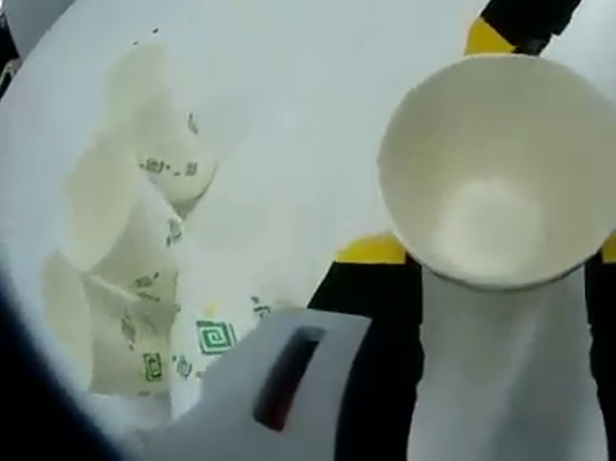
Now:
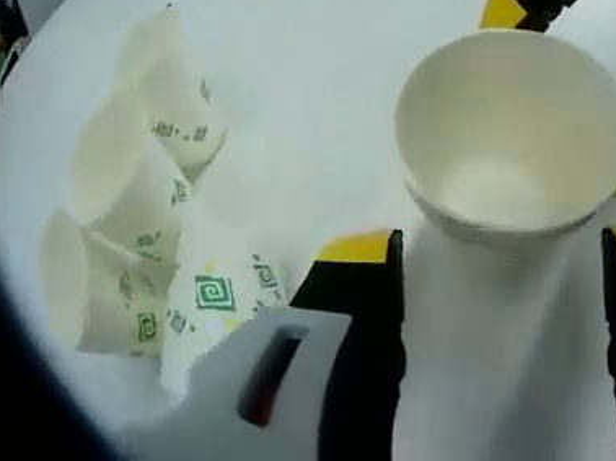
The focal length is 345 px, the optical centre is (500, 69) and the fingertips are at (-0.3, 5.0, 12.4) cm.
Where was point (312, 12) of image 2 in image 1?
[299, 34]
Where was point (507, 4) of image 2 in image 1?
[489, 35]
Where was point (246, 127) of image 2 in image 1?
[237, 153]
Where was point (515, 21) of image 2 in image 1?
[503, 49]
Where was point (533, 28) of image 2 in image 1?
[523, 52]
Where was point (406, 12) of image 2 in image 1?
[394, 32]
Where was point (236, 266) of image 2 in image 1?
[235, 309]
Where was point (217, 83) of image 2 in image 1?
[205, 111]
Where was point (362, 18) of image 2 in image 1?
[350, 40]
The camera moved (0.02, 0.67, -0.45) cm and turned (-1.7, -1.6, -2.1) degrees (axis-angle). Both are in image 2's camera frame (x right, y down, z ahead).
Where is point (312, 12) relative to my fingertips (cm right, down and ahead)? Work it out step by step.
Match in image 1: (299, 34)
Lens distortion: too large to triangulate
Estimated depth ≈ 27.3 cm
Right of the camera ≈ -16.9 cm
Down from the camera ≈ -5.1 cm
Offset = (right, down, depth) - fingertips = (-16.9, -5.1, 27.3) - (-0.3, 5.0, 12.4) = (-16.6, -10.1, 14.9) cm
Between the fingers? no
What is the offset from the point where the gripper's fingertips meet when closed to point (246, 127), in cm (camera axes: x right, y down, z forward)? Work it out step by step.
Match in image 1: (237, 153)
Lens distortion: too large to triangulate
Estimated depth ≈ 18.4 cm
Right of the camera ≈ -17.1 cm
Down from the camera ≈ 3.9 cm
Offset = (right, down, depth) - fingertips = (-17.1, 3.9, 18.4) - (-0.3, 5.0, 12.4) = (-16.8, -1.1, 6.0) cm
Between the fingers? no
